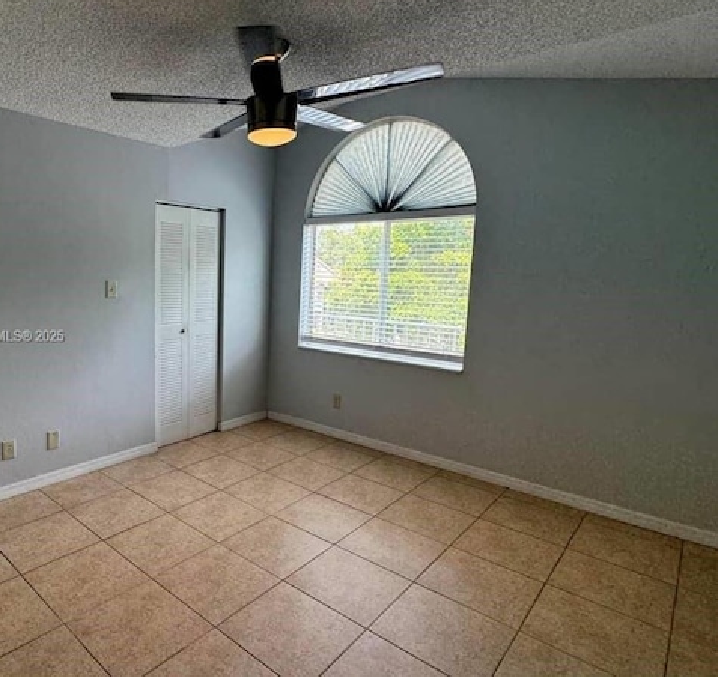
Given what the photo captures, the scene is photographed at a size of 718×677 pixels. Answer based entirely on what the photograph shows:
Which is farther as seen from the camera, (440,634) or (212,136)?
(212,136)

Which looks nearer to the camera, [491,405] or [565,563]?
[565,563]

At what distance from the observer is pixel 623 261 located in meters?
2.79

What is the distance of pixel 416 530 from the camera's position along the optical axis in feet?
8.86

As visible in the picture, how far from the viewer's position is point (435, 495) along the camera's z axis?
3133 millimetres

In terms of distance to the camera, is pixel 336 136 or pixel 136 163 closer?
pixel 136 163

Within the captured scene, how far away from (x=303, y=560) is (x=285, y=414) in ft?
7.38

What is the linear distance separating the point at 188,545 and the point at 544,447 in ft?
7.64

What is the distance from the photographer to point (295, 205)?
4.22 metres

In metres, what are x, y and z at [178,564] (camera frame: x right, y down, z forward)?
(-0.91, 1.14, 2.26)

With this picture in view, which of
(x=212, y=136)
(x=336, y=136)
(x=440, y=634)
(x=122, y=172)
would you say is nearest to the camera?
(x=440, y=634)

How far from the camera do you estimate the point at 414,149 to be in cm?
363

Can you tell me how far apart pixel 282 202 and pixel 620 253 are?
2881mm

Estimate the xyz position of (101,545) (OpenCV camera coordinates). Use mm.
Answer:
(-1375, 1104, 2394)

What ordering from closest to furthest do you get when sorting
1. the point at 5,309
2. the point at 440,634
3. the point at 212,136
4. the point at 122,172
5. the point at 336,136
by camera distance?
the point at 440,634 < the point at 212,136 < the point at 5,309 < the point at 122,172 < the point at 336,136

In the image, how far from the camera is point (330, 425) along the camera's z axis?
4.20 meters

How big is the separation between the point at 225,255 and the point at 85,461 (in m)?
1.97

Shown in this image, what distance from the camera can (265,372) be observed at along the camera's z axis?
4577 millimetres

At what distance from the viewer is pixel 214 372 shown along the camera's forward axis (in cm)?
414

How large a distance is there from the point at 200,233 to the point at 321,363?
1.55m

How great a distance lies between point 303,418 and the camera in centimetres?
439

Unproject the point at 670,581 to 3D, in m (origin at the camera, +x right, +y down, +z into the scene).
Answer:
(1.58, 1.23, 2.33)

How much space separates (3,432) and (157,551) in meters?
1.35
